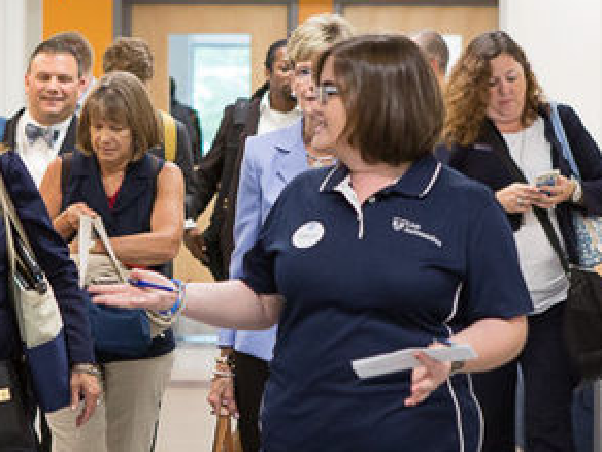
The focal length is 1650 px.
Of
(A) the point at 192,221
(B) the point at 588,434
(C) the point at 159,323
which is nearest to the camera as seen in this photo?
(C) the point at 159,323

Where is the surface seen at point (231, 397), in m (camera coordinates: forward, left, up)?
(4.20, 0.18, -0.43)

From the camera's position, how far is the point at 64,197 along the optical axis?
16.1ft

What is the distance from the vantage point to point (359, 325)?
2.99 meters

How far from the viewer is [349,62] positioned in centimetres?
307

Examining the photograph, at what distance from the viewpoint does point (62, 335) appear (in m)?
3.87

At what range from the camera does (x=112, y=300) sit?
10.2ft

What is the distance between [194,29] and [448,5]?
7.30 feet

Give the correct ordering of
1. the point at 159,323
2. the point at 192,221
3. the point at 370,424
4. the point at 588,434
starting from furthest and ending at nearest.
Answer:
1. the point at 588,434
2. the point at 192,221
3. the point at 159,323
4. the point at 370,424

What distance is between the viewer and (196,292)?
10.7 feet

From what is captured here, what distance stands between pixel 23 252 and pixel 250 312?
77 centimetres

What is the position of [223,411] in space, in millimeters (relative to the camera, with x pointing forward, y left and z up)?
(4188, 196, -470)

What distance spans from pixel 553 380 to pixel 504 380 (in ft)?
0.52

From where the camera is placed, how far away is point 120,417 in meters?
4.99

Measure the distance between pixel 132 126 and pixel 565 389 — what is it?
5.50ft

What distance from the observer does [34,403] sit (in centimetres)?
384

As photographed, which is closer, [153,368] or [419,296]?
[419,296]

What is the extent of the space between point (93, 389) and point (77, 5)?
10.5 meters

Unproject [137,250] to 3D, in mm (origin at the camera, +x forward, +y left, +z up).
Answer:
(4833, 481, -73)

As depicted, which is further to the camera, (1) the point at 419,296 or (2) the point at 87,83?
(2) the point at 87,83

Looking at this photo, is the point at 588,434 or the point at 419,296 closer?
the point at 419,296

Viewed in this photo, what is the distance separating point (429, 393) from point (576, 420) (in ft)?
14.6

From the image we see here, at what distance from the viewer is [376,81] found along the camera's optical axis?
10.0 ft
